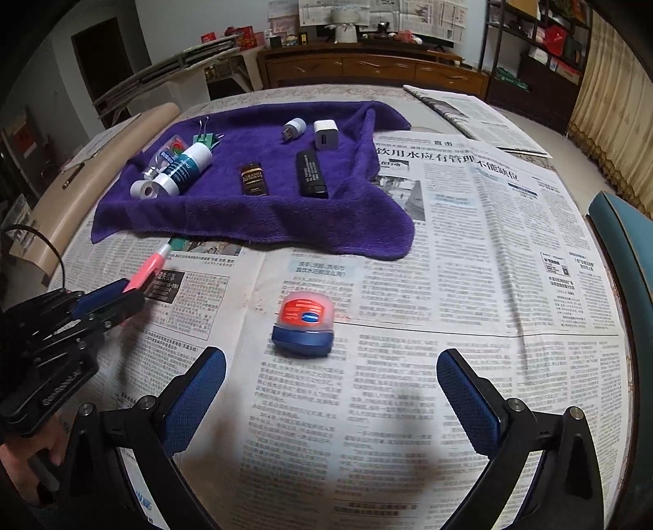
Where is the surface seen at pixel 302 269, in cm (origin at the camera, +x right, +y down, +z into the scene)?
(-2.0, -0.6, 17.8)

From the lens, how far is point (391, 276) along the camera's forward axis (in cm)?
17.1

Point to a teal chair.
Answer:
(624, 245)

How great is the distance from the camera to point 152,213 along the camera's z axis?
19.0cm

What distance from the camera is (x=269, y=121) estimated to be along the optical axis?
292mm

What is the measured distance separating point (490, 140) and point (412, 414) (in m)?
0.36

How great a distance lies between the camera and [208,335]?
155 millimetres

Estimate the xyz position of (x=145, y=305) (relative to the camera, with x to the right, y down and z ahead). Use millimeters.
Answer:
(-156, 23, 169)

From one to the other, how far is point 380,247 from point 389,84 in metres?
1.98

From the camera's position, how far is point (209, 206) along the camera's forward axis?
0.17 metres

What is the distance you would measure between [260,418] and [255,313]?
6.9 cm

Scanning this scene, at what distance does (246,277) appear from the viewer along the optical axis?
17.7 centimetres

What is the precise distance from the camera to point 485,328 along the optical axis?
0.15 m

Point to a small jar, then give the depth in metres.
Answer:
(304,321), 0.138 metres

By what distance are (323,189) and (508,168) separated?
0.24m

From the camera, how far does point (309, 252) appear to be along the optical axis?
0.18 m

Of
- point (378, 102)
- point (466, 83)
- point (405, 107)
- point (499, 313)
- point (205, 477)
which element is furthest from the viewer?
point (466, 83)

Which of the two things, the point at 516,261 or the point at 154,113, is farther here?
the point at 154,113

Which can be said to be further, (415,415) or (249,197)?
(249,197)
